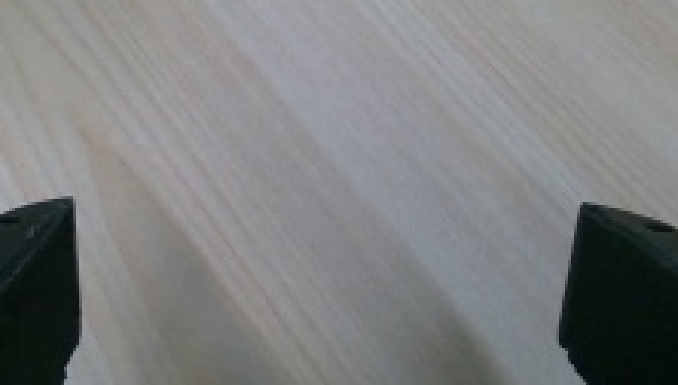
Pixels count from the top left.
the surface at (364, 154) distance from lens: 142 mm
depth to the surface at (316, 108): 145 mm
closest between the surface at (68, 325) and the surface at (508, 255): the surface at (68, 325)
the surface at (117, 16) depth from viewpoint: 150 mm
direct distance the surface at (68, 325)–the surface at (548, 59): 117 mm
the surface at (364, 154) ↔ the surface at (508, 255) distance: 35 mm
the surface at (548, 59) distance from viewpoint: 154 mm
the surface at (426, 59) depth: 152 mm
